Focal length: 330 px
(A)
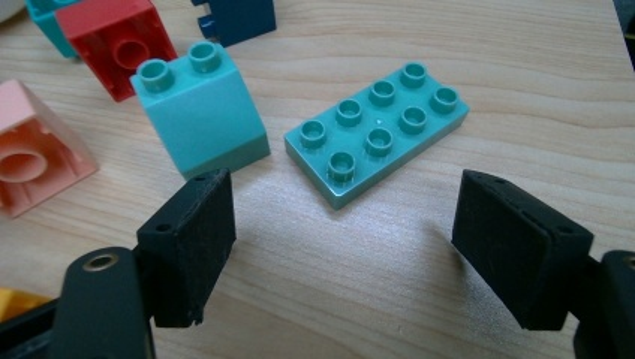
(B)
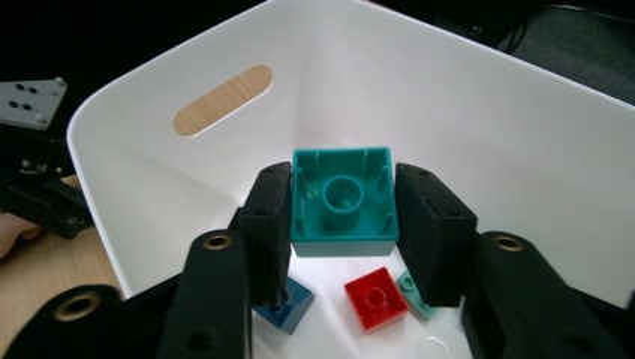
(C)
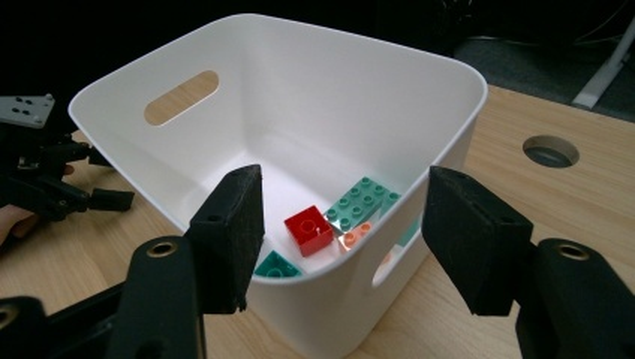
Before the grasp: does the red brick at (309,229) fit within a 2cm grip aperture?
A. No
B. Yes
A. No
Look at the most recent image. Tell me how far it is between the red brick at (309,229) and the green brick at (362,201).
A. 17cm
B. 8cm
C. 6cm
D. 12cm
C. 6cm
